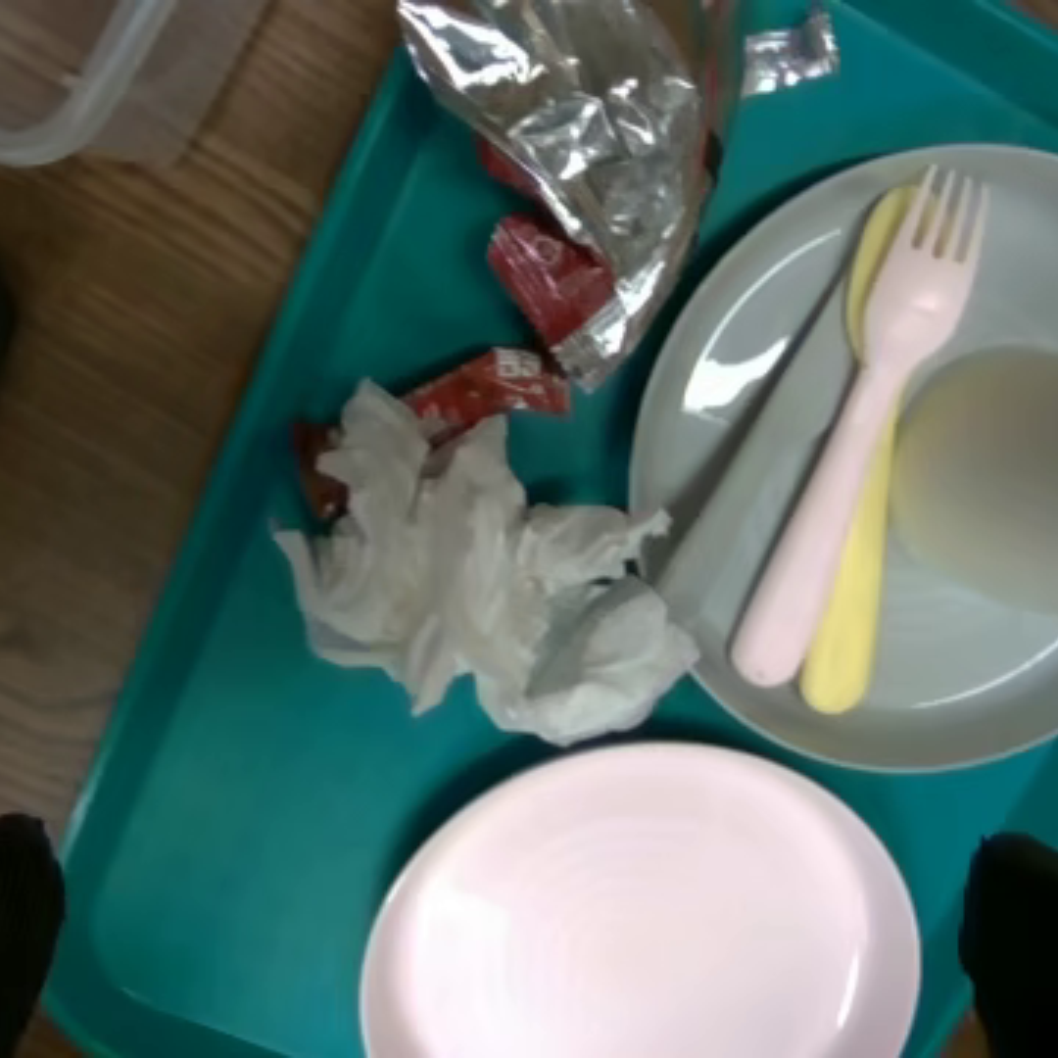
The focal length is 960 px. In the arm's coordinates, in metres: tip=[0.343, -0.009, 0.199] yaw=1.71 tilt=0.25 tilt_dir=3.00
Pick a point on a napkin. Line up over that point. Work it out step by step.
Napkin: at (462, 583)
Going straight down, the gripper lands at: (467, 534)
Gap right in the picture ≈ -0.001 m
Gap up in the picture ≈ -0.013 m
Picture right, in the arm's axes = (cos(yaw), sin(yaw)) = (cos(1.71), sin(1.71)) = (-0.139, 0.990)
Picture up, in the arm's axes = (-sin(yaw), cos(yaw)) = (-0.990, -0.139)
Move = gap right × picture right + gap up × picture up = -0.001 × (-0.139, 0.990) + (-0.013) × (-0.990, -0.139) = (0.013, 0.001) m
New position = tip + move = (0.343, -0.009) + (0.013, 0.001) = (0.356, -0.008) m
Length of the move = √(0.013² + 0.001²) = 0.013 m
Lined up before the move (within 0.02 m)? 0.013 < 0.02, so yes
